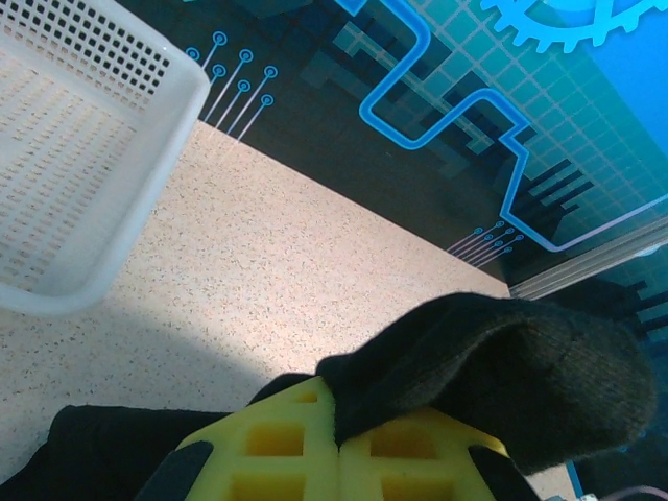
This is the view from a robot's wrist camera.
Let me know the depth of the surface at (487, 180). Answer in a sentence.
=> The camera is 71.4 centimeters from the surface at (487, 180).
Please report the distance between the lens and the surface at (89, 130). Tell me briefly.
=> Maybe 45.5 centimeters.
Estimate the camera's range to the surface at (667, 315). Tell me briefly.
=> Roughly 77.4 centimeters from the viewpoint.
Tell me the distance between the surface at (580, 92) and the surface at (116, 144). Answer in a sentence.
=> It comes to 62.8 centimeters.
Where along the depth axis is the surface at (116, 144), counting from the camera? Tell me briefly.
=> Roughly 46.9 centimeters.
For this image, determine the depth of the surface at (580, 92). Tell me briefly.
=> 58.0 centimeters, roughly.
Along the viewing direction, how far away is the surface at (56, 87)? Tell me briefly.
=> Somewhere near 45.5 centimeters.
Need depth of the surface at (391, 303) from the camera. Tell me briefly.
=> Somewhere near 66.8 centimeters.
